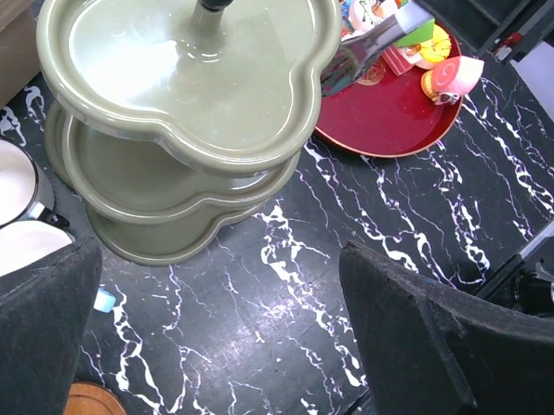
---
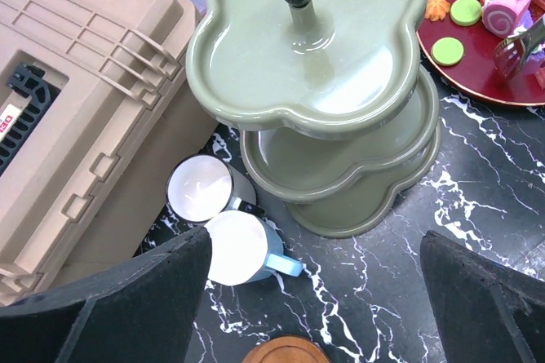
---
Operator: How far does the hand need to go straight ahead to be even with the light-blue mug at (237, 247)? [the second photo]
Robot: Looks like 119mm.
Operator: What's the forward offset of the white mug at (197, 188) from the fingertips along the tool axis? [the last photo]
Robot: Close to 195mm.
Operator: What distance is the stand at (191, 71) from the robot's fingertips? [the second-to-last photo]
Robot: The fingertips are 147mm from the stand at (191, 71).
